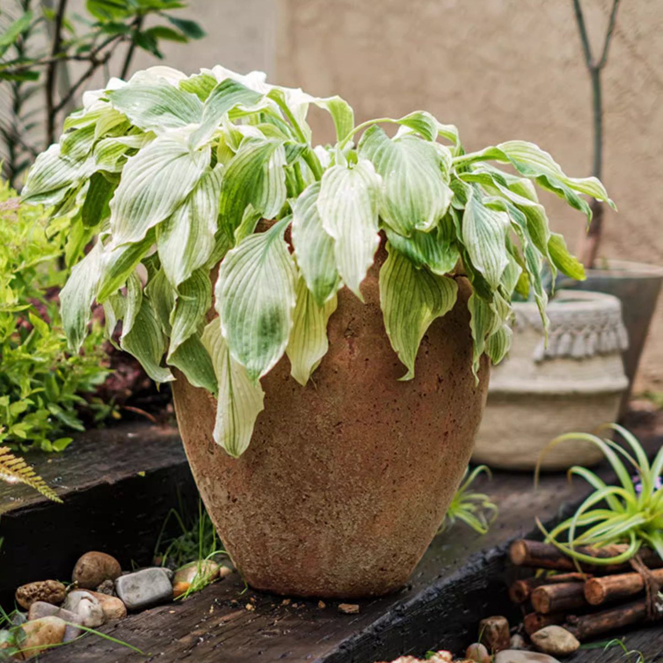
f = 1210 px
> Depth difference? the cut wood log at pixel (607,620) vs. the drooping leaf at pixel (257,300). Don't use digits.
thirty-four centimetres
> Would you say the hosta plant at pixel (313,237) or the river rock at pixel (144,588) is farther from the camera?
the river rock
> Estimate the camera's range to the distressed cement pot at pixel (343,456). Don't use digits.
one hundred sixteen centimetres
